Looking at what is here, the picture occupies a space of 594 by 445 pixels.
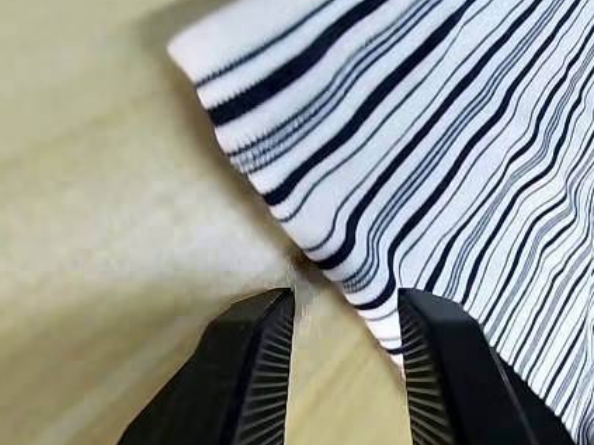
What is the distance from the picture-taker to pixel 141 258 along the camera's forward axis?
80 millimetres

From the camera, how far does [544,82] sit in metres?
0.167

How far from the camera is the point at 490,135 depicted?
5.63 inches

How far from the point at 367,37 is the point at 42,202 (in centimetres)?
7.6

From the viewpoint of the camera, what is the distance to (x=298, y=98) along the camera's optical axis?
0.093 m

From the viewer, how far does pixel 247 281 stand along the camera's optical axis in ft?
0.305

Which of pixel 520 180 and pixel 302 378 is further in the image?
pixel 520 180

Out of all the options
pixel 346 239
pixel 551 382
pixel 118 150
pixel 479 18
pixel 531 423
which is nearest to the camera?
pixel 531 423

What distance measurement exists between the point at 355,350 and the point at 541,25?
14.4 cm

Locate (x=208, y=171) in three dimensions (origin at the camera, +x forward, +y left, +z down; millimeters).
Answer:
(88, 17, -9)

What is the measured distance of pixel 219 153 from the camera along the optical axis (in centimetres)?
8.9

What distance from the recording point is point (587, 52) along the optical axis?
194mm

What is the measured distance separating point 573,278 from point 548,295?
2.9 centimetres

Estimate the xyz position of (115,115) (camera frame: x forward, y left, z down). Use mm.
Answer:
(78, 30, -17)

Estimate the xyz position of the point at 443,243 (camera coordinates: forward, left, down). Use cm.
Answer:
(12.8, -4.5, 0.6)

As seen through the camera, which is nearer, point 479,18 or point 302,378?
point 302,378

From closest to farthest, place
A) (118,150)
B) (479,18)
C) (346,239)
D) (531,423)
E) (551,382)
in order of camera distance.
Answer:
(531,423)
(118,150)
(346,239)
(479,18)
(551,382)

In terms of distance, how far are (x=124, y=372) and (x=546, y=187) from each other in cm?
17.1

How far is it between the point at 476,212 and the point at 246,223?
85mm

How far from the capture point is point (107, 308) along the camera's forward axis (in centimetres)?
7.7

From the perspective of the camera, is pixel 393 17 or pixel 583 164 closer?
pixel 393 17

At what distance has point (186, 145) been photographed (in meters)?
0.085
